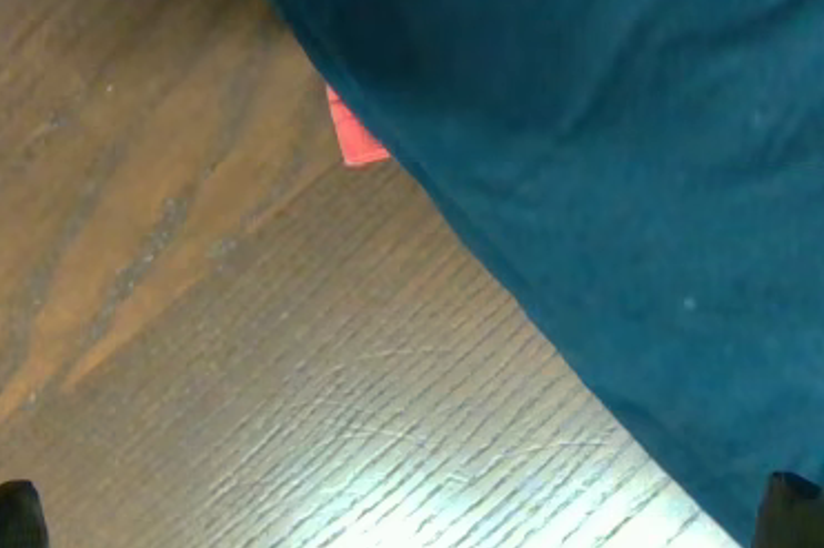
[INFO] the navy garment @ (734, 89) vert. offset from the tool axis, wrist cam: Up: 0.035 m.
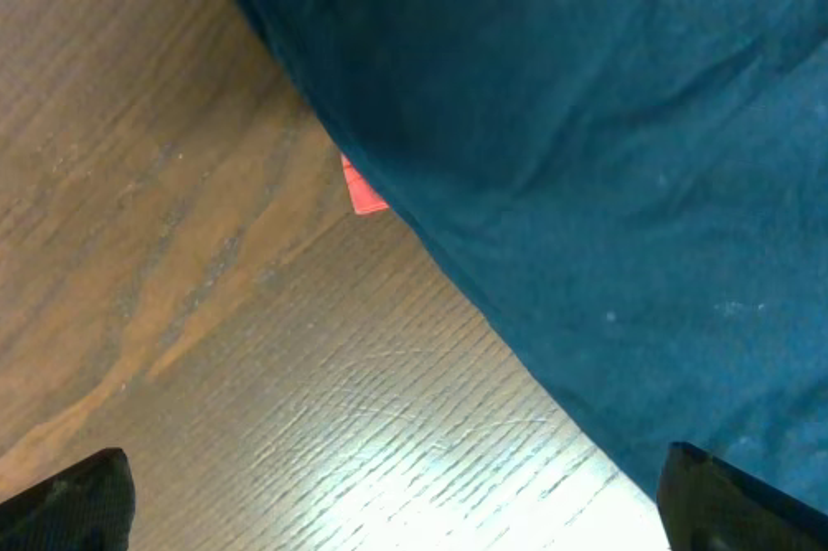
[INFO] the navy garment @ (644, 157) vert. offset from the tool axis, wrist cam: Up: 0.035 m.
